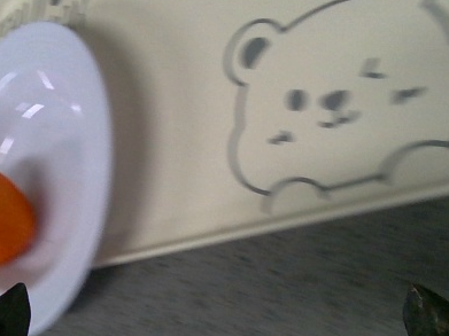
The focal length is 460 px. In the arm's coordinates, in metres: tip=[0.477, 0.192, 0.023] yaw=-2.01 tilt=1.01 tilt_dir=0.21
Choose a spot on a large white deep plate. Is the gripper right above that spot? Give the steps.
Large white deep plate: pixel (32, 114)
Where the gripper would land: (380, 297)
Gap right in the picture: about -0.249 m
Gap up in the picture: about 0.139 m
Picture right, in the arm's axes = (cos(yaw), sin(yaw)) = (cos(-2.01), sin(-2.01)) = (-0.425, -0.905)
Picture up, in the arm's axes = (-sin(yaw), cos(yaw)) = (0.905, -0.425)
Move = gap right * picture right + gap up * picture up = -0.249 * (-0.425, -0.905) + 0.139 * (0.905, -0.425) = (0.232, 0.166) m
Target = tip + move = (0.477, 0.192) + (0.232, 0.166) = (0.709, 0.358) m
Distance to move = sqrt(0.232^2 + 0.166^2) = 0.285 m
Lined up (within 0.02 m)? 0.285 >= 0.02, so no
